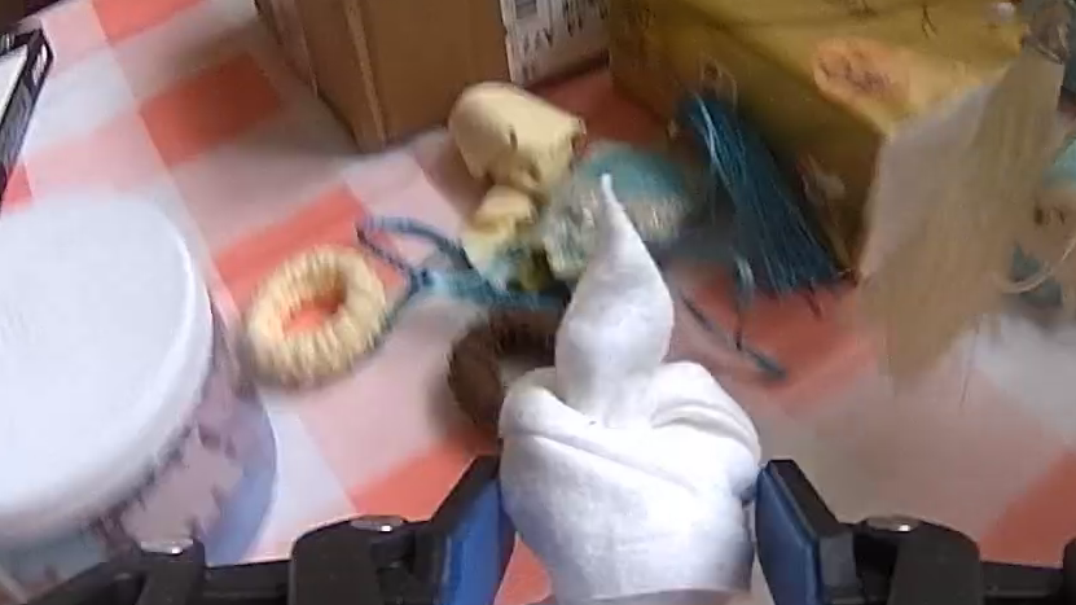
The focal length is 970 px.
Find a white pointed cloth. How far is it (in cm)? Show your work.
Pixel: (631, 465)
Opposite edges: (501, 471), (748, 527)
Size in pixels = √((748 - 501)² + (527 - 471)²) = 253 px
True size ≈ 3.7 cm
Depth = focal length × true size / size in pixels = 970 × 3.7 / 253 = 14.2 cm
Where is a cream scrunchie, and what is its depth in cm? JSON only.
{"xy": [328, 272], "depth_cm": 29.2}
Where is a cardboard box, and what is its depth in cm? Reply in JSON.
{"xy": [372, 9], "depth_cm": 29.9}
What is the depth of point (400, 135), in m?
0.34
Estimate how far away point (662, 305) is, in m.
0.15
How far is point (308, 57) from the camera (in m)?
0.36
